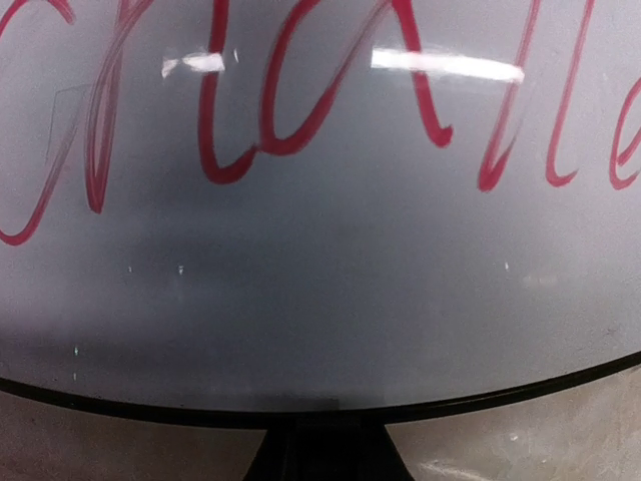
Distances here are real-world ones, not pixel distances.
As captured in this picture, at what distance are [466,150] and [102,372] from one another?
0.098 metres

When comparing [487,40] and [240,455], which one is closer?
[487,40]

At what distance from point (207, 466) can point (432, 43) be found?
12.5 centimetres

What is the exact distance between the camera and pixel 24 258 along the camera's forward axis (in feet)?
0.222

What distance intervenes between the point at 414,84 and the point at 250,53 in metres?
0.034

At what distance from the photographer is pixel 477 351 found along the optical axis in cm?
7.2

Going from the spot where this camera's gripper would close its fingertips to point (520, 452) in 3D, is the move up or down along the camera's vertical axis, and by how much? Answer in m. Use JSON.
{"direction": "down", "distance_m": 0.024}

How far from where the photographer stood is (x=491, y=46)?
0.065m

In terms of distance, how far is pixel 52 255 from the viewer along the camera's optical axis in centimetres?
6.8

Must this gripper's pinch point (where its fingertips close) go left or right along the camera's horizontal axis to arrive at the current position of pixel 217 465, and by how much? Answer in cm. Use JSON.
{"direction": "left", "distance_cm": 3.2}

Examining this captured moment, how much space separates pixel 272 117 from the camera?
67mm

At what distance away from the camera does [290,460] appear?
0.063 m

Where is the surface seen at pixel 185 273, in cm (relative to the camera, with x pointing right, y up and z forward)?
(-2.8, -0.7, 6.9)

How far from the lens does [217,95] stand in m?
0.065

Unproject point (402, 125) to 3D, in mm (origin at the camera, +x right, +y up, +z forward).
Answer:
(16, 23, 68)

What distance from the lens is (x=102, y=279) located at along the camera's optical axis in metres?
0.069

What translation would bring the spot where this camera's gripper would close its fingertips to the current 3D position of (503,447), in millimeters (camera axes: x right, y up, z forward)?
(60, -19, 1)

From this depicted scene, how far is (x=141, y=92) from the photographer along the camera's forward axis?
0.064 m

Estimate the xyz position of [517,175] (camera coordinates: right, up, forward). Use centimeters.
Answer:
(4.4, 1.5, 7.0)

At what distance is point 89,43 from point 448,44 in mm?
82

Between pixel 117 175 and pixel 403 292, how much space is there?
0.214ft

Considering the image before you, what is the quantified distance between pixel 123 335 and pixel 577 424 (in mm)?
156

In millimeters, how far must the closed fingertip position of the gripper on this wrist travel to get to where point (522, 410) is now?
67
